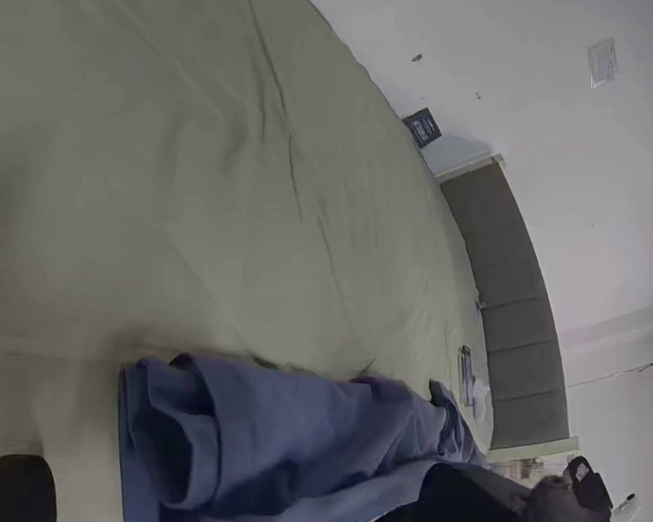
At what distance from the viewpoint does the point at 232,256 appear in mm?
195

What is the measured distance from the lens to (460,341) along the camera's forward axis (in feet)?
2.839

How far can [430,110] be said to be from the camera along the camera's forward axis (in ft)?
4.194

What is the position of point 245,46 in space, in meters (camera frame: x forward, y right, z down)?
(0.309, -0.070, -0.227)

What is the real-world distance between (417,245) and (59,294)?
0.629m

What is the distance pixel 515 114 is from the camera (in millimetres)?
1278

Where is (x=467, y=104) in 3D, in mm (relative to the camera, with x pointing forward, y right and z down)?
(1251, 592, -627)

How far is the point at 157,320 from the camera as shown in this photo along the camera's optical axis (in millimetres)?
137

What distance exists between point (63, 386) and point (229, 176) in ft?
0.540

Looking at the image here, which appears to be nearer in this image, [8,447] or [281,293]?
[8,447]

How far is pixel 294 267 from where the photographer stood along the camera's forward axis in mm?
250

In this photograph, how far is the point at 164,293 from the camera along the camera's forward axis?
14.5 cm

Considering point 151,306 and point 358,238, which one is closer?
point 151,306

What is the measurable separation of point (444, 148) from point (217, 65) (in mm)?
1388

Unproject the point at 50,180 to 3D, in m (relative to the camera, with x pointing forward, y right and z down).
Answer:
(0.108, -0.112, -0.039)

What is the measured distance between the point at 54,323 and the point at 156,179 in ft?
0.307

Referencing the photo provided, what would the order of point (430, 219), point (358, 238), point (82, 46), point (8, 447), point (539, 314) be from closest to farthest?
point (8, 447) < point (82, 46) < point (358, 238) < point (430, 219) < point (539, 314)

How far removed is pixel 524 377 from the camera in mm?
1001

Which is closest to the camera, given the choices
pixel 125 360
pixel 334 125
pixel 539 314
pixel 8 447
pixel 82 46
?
pixel 8 447

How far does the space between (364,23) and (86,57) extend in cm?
107.1

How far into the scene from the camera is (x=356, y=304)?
1.074 feet

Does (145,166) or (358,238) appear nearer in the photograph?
(145,166)

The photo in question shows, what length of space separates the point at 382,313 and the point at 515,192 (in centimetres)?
170.1
